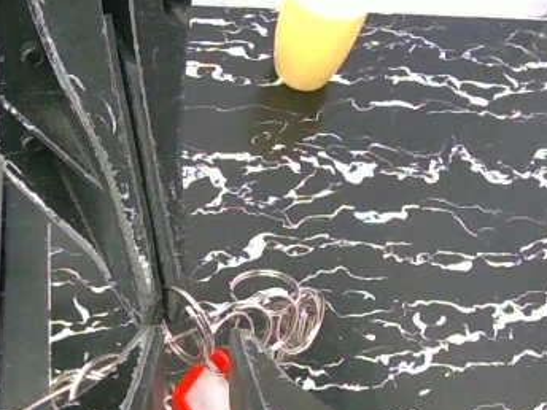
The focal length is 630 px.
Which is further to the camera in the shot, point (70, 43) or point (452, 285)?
point (452, 285)

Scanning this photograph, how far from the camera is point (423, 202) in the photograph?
61.7 cm

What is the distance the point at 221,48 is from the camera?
2.234 feet

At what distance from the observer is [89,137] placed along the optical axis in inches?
6.04

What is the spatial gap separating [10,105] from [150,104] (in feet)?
0.144

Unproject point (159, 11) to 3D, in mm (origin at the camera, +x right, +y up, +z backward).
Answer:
(-29, 48, -159)

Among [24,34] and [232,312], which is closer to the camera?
[24,34]

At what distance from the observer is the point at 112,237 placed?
160 millimetres

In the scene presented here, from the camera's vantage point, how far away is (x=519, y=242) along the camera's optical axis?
2.021ft

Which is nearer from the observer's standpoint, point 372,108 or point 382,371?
point 382,371

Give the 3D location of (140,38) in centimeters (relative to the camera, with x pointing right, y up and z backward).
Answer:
(-3.3, 4.1, -15.7)

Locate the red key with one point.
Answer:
(201, 407)

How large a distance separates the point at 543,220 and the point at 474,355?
0.181 m

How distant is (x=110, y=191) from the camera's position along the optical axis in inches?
6.07

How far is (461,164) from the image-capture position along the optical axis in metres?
0.660

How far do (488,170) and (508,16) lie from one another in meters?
0.271

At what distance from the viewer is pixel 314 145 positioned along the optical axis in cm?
62.9

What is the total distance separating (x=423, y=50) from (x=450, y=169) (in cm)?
17.6
